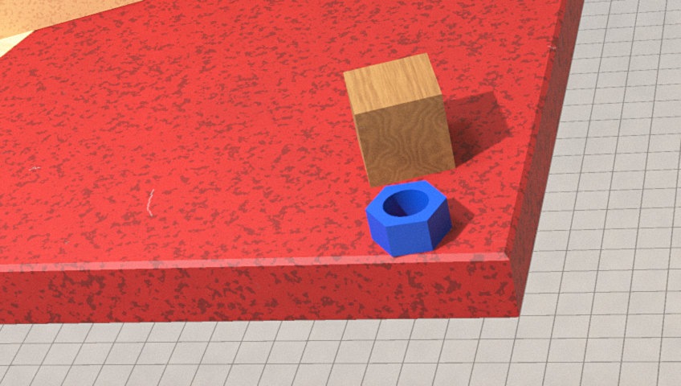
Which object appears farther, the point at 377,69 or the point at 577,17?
the point at 577,17

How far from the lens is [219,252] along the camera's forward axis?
2.064ft

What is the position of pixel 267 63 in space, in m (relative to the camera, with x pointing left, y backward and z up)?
(0.032, -0.743, 0.057)

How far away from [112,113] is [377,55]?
11.7cm

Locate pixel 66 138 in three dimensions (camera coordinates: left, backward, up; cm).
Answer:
(11.7, -72.2, 2.3)

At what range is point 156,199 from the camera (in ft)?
2.190

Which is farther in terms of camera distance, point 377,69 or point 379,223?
point 377,69

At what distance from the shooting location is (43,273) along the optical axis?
0.645 meters

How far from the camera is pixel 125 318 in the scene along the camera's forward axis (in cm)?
65.0

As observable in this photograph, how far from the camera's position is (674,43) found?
2.207 meters

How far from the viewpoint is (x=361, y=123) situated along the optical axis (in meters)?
0.629

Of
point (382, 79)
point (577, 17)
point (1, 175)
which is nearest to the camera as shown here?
point (382, 79)

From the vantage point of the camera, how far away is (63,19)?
81.4 centimetres

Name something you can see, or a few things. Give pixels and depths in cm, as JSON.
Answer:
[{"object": "block", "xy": [399, 120], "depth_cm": 63.1}]

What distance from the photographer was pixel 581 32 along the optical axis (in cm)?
227.8

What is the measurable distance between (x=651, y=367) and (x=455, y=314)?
1.125 meters

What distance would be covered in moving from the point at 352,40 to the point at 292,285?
16.0 centimetres

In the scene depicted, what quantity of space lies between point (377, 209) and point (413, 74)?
0.209 ft
